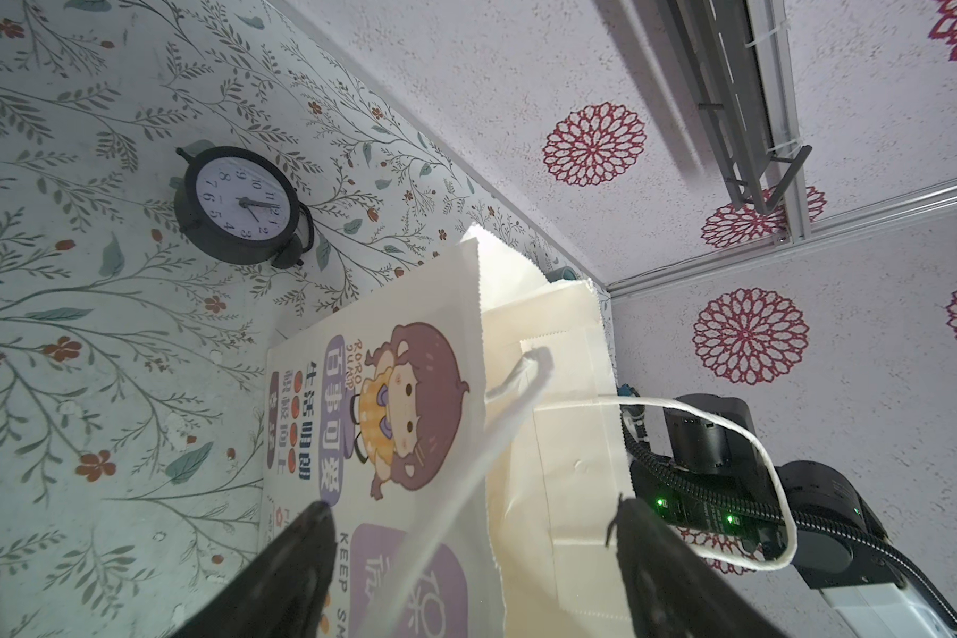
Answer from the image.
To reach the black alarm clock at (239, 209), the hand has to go left.
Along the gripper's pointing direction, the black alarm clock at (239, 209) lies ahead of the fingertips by twenty-six centimetres.
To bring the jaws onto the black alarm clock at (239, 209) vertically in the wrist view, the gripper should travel three centimetres up.
